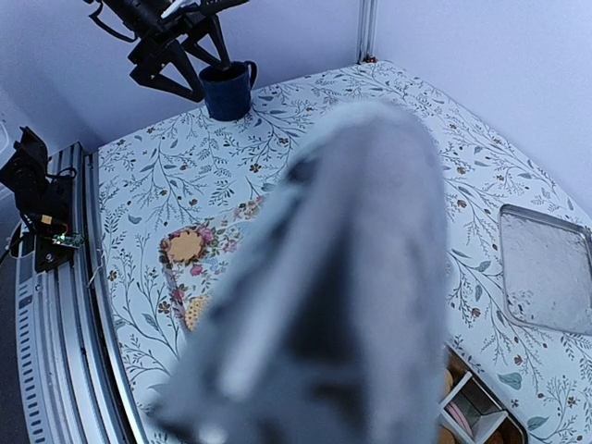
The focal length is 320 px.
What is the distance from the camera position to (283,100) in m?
0.58

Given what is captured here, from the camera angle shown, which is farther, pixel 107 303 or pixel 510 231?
pixel 510 231

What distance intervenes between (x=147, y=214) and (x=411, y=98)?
21.17 inches

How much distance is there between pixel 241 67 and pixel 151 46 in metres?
0.26

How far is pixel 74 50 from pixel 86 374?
1.769ft

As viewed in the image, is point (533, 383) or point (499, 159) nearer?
point (533, 383)

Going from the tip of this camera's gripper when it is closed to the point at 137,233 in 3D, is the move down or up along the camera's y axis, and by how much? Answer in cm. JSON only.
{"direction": "up", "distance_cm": 3.4}

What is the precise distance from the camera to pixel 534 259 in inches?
13.37

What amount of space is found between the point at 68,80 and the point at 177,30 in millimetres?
343

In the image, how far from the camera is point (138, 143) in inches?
20.43

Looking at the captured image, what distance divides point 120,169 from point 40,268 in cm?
21.5

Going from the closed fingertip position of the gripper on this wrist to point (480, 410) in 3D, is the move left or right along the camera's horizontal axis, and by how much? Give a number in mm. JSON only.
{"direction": "right", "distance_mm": 163}

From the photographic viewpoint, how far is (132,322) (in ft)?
1.02

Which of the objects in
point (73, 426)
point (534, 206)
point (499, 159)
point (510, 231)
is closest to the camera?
point (73, 426)

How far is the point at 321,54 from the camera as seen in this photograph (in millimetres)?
704

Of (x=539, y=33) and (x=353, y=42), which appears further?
(x=353, y=42)

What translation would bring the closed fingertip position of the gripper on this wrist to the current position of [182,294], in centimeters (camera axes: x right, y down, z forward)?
(-13.0, 3.1, 23.7)

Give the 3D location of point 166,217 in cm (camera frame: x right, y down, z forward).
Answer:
(-17.9, -0.3, 40.6)

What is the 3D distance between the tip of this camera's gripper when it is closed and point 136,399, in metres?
0.27

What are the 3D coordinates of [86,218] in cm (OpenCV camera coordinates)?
(-32.8, -0.2, 41.5)

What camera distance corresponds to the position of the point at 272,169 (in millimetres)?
457

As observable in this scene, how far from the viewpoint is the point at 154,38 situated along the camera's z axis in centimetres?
27.3

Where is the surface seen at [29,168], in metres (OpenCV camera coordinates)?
(-0.352, -0.067, 0.305)

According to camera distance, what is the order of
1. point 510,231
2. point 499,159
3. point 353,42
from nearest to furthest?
point 510,231, point 499,159, point 353,42

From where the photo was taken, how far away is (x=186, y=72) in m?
0.30

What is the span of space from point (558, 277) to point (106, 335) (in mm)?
577

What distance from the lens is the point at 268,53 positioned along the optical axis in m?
0.64
